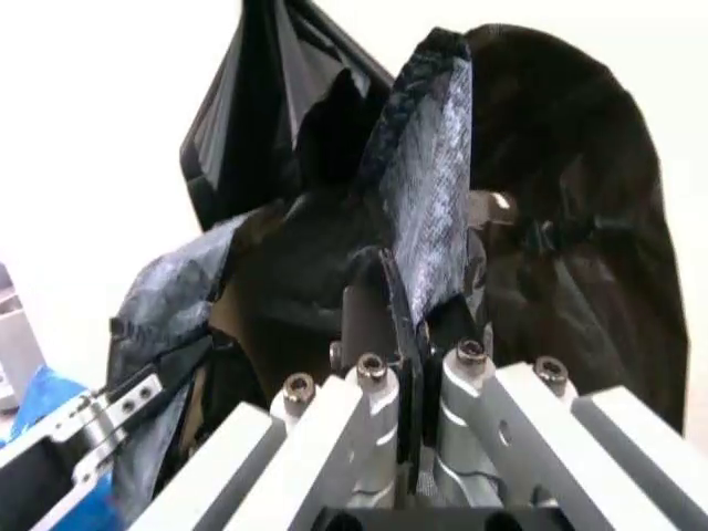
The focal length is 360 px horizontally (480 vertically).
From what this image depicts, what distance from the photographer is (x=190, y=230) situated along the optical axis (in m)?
0.559

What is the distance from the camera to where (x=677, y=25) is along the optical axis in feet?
1.116

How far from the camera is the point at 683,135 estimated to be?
1.187 ft

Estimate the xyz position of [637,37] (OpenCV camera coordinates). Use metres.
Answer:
(0.286, -0.171, 0.350)

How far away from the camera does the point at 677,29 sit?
0.341 metres

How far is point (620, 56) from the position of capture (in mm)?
357

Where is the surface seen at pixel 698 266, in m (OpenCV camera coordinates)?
(0.384, -0.001, 0.388)

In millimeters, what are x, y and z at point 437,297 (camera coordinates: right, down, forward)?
(28, 7, 115)

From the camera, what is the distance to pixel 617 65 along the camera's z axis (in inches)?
14.15

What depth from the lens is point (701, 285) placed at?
39.2 cm

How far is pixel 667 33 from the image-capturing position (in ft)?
1.127

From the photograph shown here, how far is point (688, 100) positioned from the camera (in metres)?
0.353
